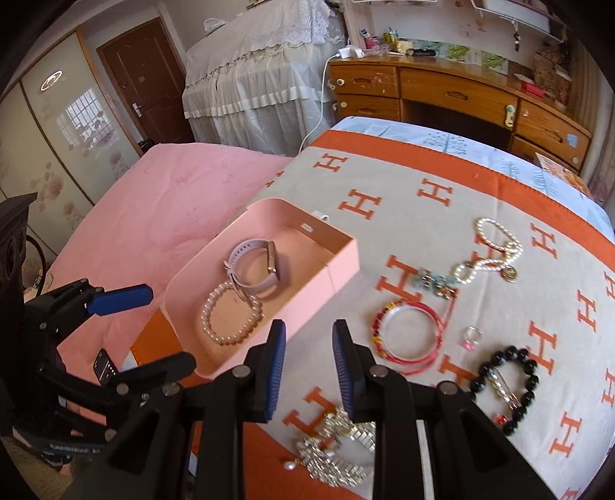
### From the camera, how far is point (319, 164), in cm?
36.4 cm

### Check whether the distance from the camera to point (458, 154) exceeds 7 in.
yes

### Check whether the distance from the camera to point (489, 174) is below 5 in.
no

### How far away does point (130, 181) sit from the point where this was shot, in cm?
107.7 cm

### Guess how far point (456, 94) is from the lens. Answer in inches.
22.7 in

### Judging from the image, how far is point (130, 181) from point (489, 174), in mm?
1644 mm

